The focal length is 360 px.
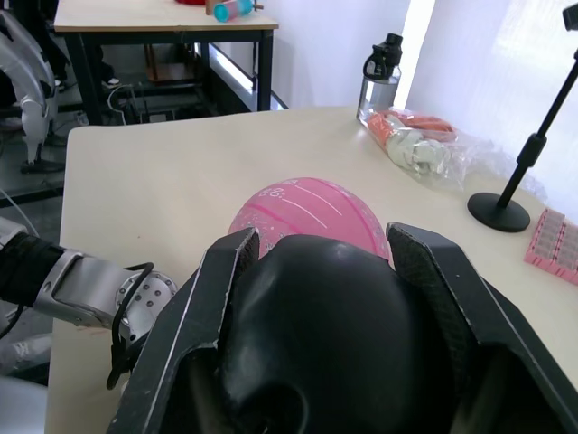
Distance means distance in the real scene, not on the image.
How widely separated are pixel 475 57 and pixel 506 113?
0.157m

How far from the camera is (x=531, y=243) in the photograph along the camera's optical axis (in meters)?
0.561

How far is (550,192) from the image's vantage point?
2.306ft

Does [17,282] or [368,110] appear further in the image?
[368,110]

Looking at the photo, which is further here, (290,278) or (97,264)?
(97,264)

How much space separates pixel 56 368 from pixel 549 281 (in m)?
0.642

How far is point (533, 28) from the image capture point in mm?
689

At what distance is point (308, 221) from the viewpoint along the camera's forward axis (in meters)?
0.316

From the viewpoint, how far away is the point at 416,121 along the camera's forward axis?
779 millimetres

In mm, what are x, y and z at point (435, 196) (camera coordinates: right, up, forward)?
(269, 34, 655)

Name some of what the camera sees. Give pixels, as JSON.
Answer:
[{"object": "black T-handle", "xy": [315, 334]}]

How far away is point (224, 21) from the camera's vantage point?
1436mm

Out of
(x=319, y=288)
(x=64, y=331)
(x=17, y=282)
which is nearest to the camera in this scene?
(x=319, y=288)

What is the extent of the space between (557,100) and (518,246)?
226 millimetres

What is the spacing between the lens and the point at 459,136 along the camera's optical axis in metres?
0.750

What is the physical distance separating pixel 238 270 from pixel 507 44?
896 millimetres

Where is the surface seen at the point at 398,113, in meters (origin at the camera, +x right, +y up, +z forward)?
(0.245, 0.231, 0.802)

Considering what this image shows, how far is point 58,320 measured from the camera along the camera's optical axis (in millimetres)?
390
